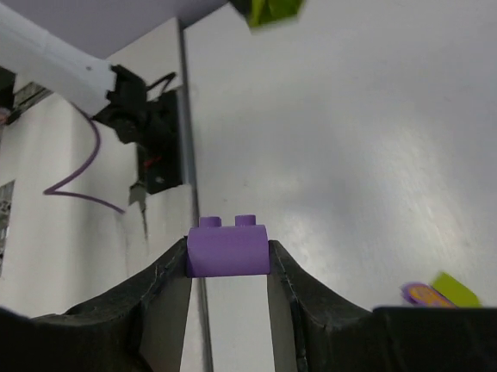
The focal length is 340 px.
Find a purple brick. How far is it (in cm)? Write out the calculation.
Pixel: (226, 250)
Edges: (186, 248), (268, 244)
Apparent size = √((268 - 186)² + (248 - 244)²) = 82 px
Real size ≈ 3.1 cm
Distance from the camera = focal length · real size / apparent size = 340 · 3.1 / 82 = 12.9 cm
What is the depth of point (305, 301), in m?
0.080
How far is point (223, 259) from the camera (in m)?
0.127
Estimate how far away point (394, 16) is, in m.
0.471
